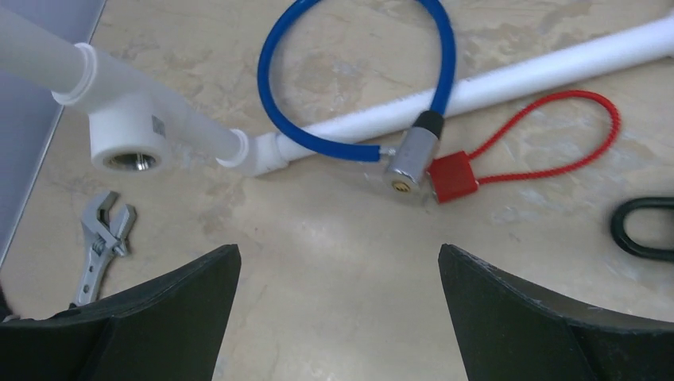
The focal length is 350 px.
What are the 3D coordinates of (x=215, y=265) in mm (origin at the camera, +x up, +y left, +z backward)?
(-24, 43, -117)

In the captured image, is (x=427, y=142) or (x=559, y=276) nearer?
(x=427, y=142)

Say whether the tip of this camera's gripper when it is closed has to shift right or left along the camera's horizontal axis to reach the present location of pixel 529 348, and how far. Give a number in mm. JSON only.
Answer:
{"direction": "right", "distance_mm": 44}

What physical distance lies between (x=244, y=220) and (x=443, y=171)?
18.7 cm

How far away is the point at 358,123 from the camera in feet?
0.923

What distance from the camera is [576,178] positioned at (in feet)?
0.817

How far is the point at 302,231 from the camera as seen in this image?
12.09 inches

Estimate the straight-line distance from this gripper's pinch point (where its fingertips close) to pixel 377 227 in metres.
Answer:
0.142

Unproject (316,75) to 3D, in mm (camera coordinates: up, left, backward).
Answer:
(116, 26, -334)

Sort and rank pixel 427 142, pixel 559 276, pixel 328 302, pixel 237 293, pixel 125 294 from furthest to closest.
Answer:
pixel 237 293 → pixel 328 302 → pixel 559 276 → pixel 427 142 → pixel 125 294

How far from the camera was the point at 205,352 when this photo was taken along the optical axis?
10.9 cm

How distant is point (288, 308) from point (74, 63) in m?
0.225

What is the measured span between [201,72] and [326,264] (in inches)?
10.15

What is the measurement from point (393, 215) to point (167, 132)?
175 millimetres

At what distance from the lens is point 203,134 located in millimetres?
244

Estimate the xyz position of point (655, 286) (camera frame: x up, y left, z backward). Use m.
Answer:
(-0.060, -0.204, -0.223)

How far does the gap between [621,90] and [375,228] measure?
0.209 m

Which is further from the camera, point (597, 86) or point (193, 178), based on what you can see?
point (193, 178)

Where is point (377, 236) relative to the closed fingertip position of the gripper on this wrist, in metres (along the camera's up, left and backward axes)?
(-0.008, -0.030, -0.138)

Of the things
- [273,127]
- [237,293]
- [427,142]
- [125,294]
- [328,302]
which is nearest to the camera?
[125,294]

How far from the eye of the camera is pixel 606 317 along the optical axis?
7.3 centimetres

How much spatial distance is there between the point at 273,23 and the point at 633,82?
1.061ft

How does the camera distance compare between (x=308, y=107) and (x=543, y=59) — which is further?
(x=308, y=107)

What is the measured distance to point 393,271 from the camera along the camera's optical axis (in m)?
0.277

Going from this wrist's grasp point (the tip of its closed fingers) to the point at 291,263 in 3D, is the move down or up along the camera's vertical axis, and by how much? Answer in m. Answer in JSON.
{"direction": "down", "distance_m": 0.034}

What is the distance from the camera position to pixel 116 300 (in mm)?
84

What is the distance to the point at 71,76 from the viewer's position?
0.164 m
